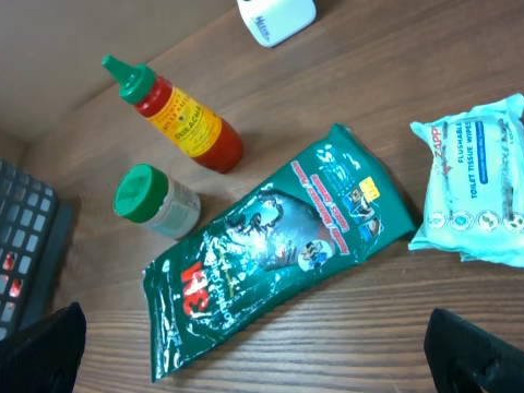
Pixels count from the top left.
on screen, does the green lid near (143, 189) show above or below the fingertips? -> above
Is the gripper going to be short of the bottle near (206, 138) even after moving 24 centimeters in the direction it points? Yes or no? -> yes
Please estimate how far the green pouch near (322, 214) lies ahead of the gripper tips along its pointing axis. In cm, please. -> approx. 21.3 centimeters
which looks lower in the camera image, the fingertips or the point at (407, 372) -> the point at (407, 372)
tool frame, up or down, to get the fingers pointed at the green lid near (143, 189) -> down
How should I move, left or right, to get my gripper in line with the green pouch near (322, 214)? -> right
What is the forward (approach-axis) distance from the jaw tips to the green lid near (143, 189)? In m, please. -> approx. 0.276 meters
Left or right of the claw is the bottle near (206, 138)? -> left
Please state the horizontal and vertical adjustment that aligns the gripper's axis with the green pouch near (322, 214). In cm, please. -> right by 6.0 centimeters and down by 7.7 centimeters
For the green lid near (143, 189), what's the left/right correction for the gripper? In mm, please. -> left by 122 millimeters
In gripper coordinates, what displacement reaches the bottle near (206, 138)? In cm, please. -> left by 5.6 centimeters, down by 3.4 centimeters and forward by 31.2 centimeters
